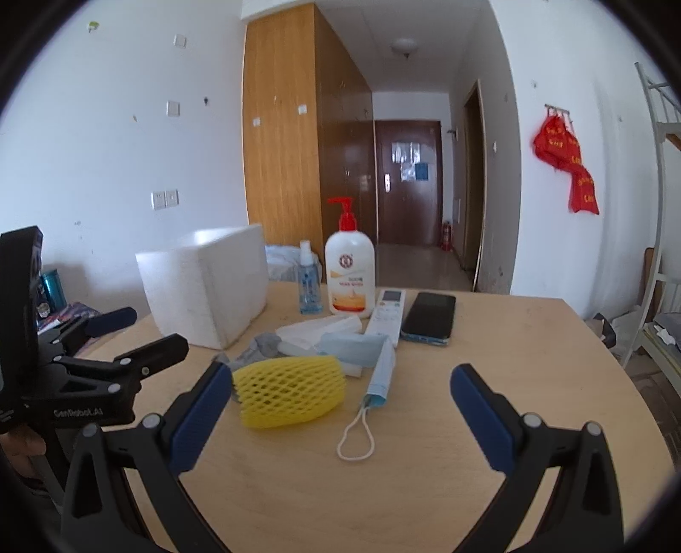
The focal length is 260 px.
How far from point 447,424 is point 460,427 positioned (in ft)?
0.046

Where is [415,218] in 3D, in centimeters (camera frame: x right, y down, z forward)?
(117.7, -113.2, 389.7)

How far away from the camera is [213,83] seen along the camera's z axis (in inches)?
45.37

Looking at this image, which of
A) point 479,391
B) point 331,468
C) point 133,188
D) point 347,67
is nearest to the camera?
point 479,391

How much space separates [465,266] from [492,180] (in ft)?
4.415

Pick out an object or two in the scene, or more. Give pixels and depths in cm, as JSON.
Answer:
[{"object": "dark brown door", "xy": [407, 183], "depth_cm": 372.7}, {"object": "tall wooden wardrobe", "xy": [281, 141], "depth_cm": 155.3}]

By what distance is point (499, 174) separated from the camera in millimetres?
1533

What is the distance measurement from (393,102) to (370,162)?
1.224 metres

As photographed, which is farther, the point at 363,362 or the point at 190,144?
the point at 190,144

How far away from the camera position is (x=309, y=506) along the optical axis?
0.507 ft

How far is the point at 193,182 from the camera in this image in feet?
4.124

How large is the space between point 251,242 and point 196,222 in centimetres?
119.3

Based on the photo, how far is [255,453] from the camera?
20.3cm

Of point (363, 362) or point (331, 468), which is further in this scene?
point (363, 362)

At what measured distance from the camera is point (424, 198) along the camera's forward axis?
3741 millimetres

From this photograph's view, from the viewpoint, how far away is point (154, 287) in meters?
0.351

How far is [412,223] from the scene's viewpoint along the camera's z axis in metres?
3.943

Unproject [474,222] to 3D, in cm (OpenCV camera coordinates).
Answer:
(152.7, -77.1, 263.3)
